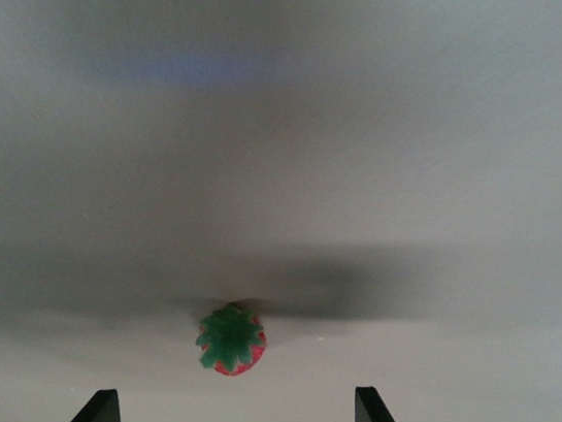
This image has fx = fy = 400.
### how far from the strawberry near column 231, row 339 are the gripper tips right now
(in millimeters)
27

